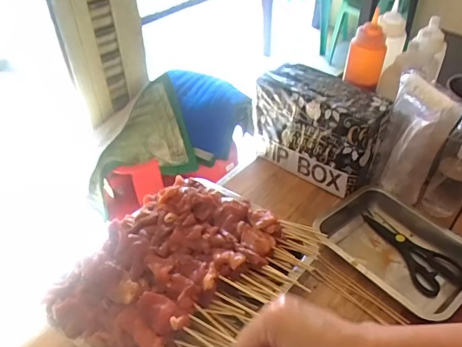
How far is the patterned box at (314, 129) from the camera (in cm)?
81.3
